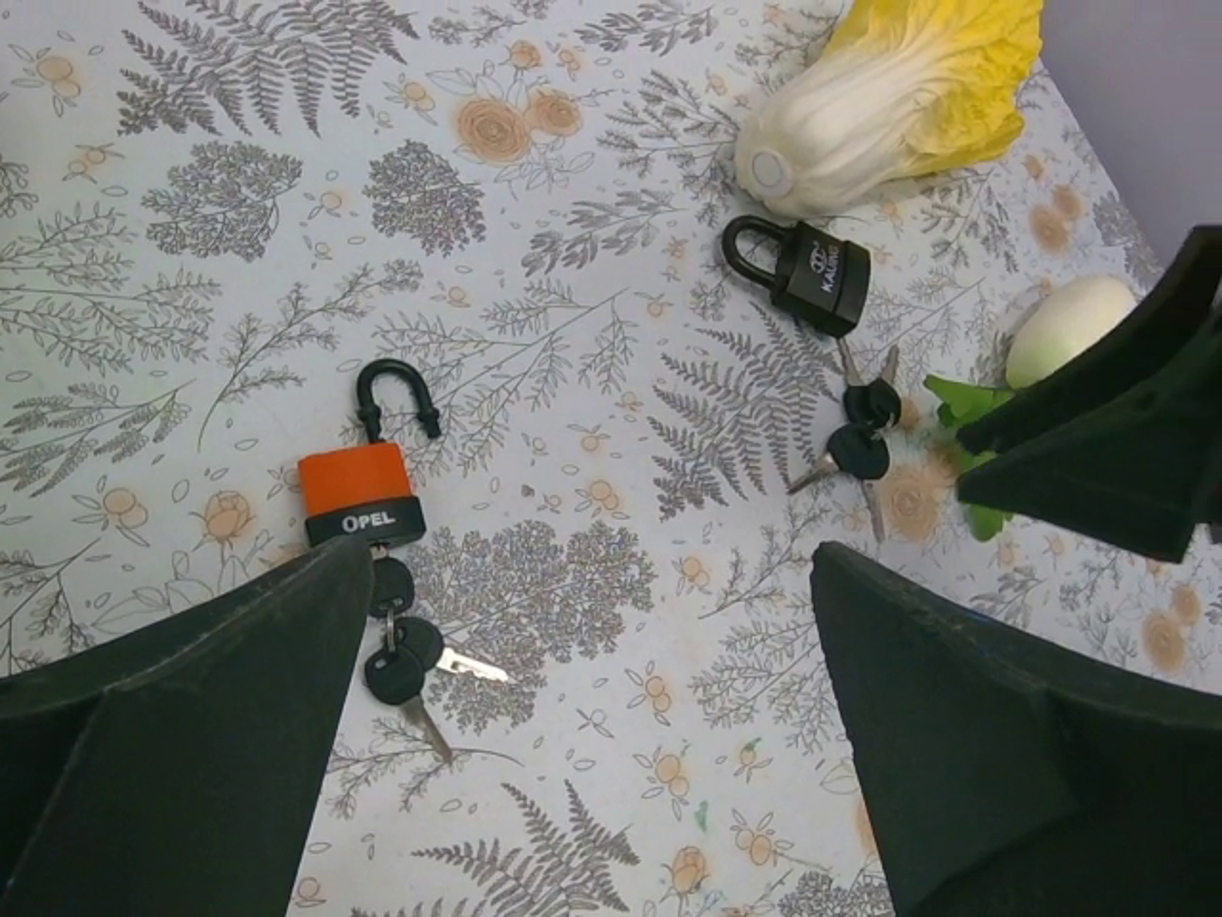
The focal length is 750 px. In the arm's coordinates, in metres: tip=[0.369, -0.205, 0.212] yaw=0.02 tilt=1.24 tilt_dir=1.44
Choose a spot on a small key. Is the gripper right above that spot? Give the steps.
Small key: pixel (392, 600)
Spot straight below the gripper: (421, 640)
Error right in the image ≈ -0.015 m
Error up in the image ≈ 0.014 m
Image right, in the arm's axes = (cos(yaw), sin(yaw)) = (cos(0.02), sin(0.02)) = (1.000, 0.020)
Image up, in the arm's axes = (-sin(yaw), cos(yaw)) = (-0.020, 1.000)
Move = error right × image right + error up × image up = -0.015 × (1.000, 0.020) + 0.014 × (-0.020, 1.000) = (-0.015, 0.014) m
New position = tip + move = (0.369, -0.205) + (-0.015, 0.014) = (0.354, -0.191) m
Distance to move = √((-0.015)² + 0.014²) = 0.021 m
Lined up (within 0.02 m)? 0.021 ≥ 0.02, so no
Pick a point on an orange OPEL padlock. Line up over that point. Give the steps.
Orange OPEL padlock: pixel (354, 488)
Spot straight below the gripper: (421, 640)
Error right in the image ≈ -0.035 m
Error up in the image ≈ 0.057 m
Image right, in the arm's axes = (cos(yaw), sin(yaw)) = (cos(0.02), sin(0.02)) = (1.000, 0.020)
Image up, in the arm's axes = (-sin(yaw), cos(yaw)) = (-0.020, 1.000)
Move = error right × image right + error up × image up = -0.035 × (1.000, 0.020) + 0.057 × (-0.020, 1.000) = (-0.036, 0.056) m
New position = tip + move = (0.369, -0.205) + (-0.036, 0.056) = (0.333, -0.149) m
Distance to move = √((-0.036)² + 0.056²) = 0.067 m
Already lined up (within 0.02 m)? 0.067 ≥ 0.02, so no
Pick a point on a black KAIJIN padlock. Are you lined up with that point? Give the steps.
Black KAIJIN padlock: pixel (816, 281)
Spot straight below the gripper: (421, 640)
Error right in the image ≈ 0.199 m
Error up in the image ≈ 0.203 m
Image right, in the arm's axes = (cos(yaw), sin(yaw)) = (cos(0.02), sin(0.02)) = (1.000, 0.020)
Image up, in the arm's axes = (-sin(yaw), cos(yaw)) = (-0.020, 1.000)
Move = error right × image right + error up × image up = 0.199 × (1.000, 0.020) + 0.203 × (-0.020, 1.000) = (0.195, 0.207) m
New position = tip + move = (0.369, -0.205) + (0.195, 0.207) = (0.564, 0.002) m
Distance to move = √(0.195² + 0.207²) = 0.284 m
Lined up (within 0.02 m)? 0.284 ≥ 0.02, so no
